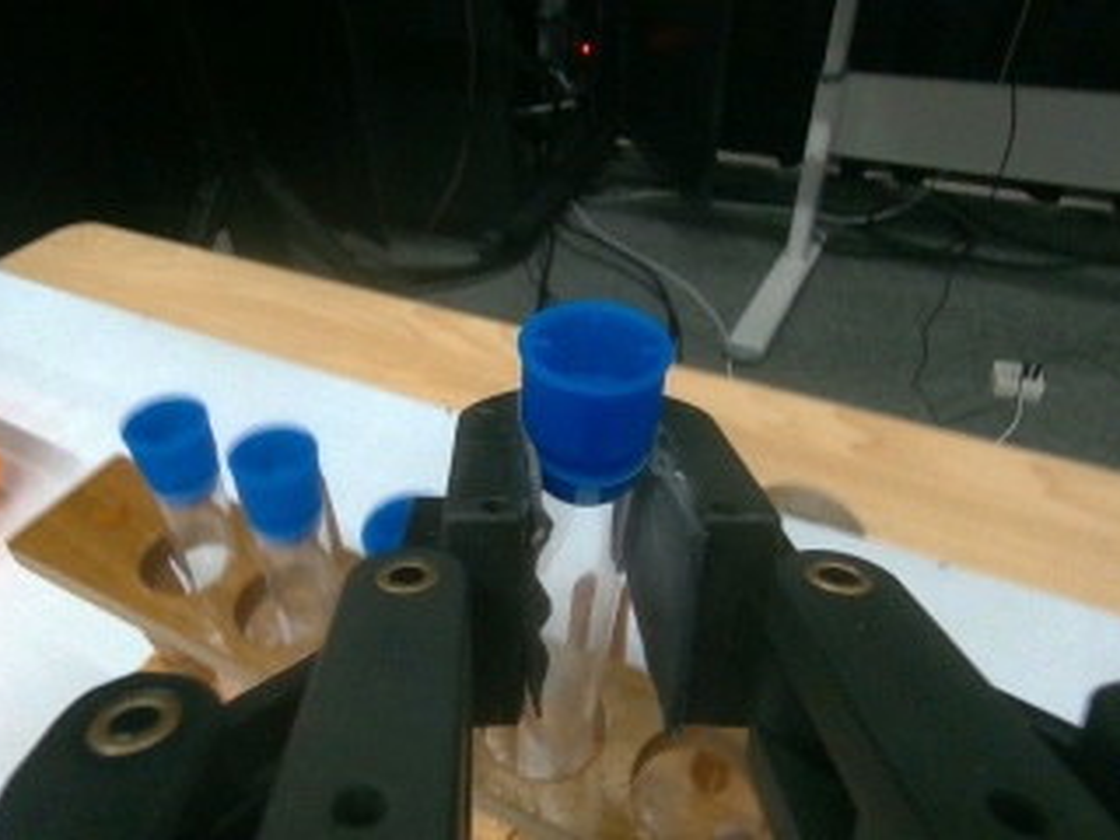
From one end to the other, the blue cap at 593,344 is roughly 2cm.
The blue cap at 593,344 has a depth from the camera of 7cm.
